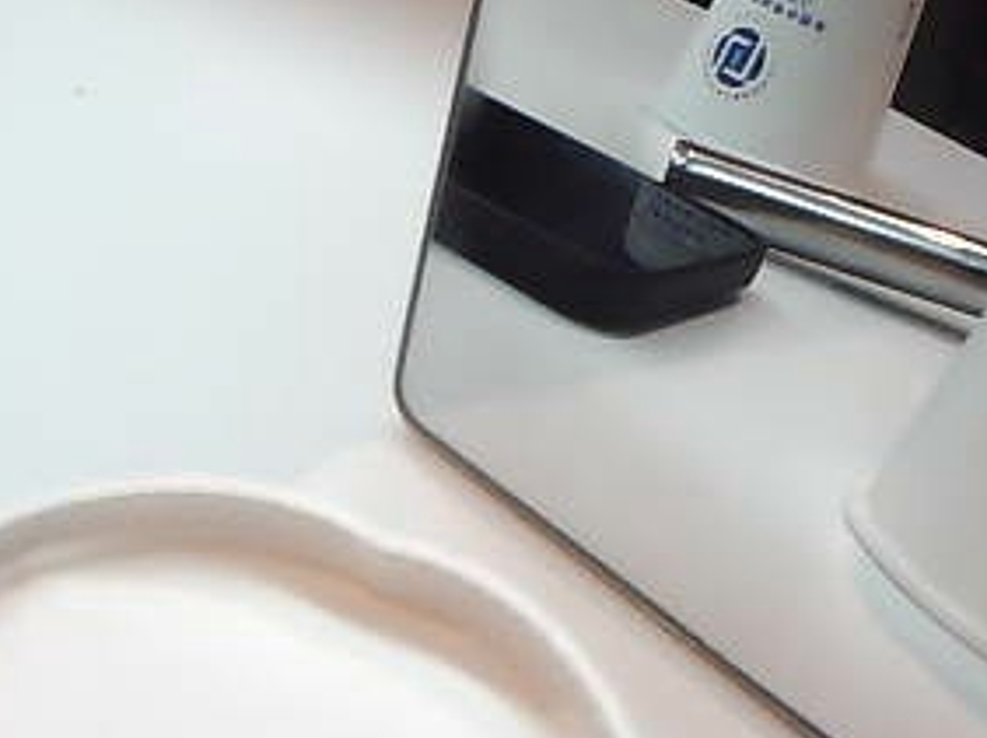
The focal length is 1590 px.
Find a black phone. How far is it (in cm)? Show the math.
Location: (621, 253)
Opposite edges: (449, 167), (721, 303)
Size in pixels = √((721 - 449)² + (303 - 167)²) = 304 px
True size ≈ 4.1 cm
Depth = focal length × true size / size in pixels = 1590 × 4.1 / 304 = 21.4 cm
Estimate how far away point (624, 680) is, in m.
0.196
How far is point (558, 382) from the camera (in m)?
0.212
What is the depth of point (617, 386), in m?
0.208
